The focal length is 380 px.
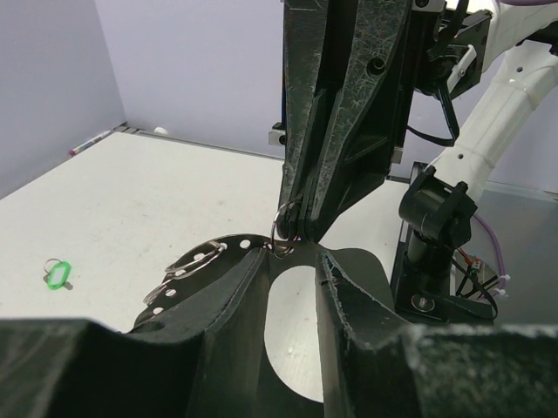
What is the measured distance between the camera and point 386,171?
0.20 m

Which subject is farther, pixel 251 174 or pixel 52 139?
pixel 52 139

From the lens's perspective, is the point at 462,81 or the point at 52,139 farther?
the point at 52,139

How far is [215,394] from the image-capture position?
6.5 cm

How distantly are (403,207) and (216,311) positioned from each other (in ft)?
1.43

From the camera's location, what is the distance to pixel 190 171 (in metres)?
0.78

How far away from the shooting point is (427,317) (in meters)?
0.47

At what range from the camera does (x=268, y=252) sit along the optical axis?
0.15m

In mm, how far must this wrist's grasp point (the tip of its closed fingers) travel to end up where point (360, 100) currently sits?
73

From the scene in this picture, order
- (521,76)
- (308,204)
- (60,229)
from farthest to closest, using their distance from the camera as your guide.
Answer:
1. (60,229)
2. (521,76)
3. (308,204)

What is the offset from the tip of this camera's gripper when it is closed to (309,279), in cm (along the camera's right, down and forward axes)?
(4.0, 8.2, 38.6)

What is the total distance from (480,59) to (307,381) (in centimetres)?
35.9

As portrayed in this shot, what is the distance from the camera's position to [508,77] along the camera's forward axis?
0.43 m

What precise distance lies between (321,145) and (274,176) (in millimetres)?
595

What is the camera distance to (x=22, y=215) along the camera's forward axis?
0.67 m

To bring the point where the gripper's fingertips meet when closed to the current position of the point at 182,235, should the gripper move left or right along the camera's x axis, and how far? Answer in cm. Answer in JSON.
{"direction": "left", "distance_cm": 15.9}

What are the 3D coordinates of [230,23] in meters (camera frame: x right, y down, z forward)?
(-0.095, -0.370, 0.759)

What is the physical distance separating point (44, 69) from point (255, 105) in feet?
1.38

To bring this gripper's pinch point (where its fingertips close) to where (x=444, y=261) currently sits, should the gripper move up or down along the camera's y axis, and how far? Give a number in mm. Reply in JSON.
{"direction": "down", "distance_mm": 54}

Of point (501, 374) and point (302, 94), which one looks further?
point (302, 94)

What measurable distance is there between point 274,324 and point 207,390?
0.43 meters

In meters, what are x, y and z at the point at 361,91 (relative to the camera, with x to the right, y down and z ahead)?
(0.036, -0.051, 0.162)

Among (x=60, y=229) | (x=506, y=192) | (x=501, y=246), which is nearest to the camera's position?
(x=501, y=246)

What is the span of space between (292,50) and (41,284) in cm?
52.9

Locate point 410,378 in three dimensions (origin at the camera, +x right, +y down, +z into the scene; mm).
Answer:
(11, 14, 30)

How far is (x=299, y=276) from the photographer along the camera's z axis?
54.2cm

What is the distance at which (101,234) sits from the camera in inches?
24.72
